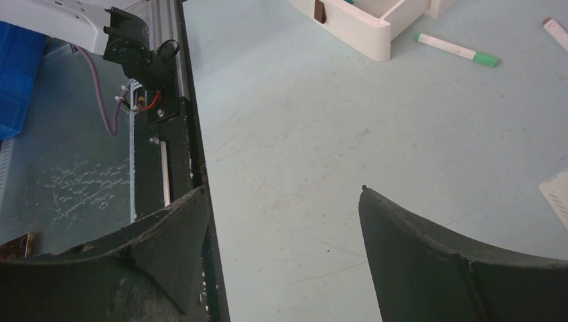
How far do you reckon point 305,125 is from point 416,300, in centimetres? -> 40.0 cm.
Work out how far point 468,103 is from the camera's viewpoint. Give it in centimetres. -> 40.5 cm.
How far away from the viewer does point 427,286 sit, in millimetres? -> 77 mm.
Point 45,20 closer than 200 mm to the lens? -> Nope.
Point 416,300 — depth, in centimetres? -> 8.3 cm.
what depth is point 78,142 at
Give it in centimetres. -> 61.6 cm.
